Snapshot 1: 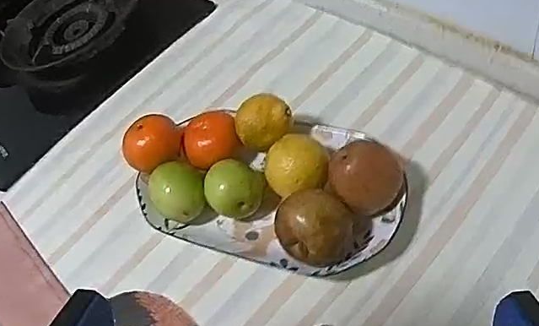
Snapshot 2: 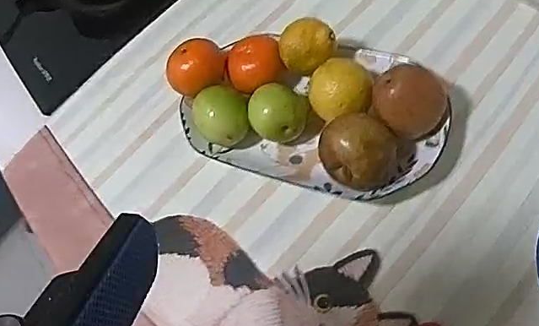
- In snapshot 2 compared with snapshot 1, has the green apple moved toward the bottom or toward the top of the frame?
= toward the top
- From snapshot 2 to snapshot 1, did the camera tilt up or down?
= up
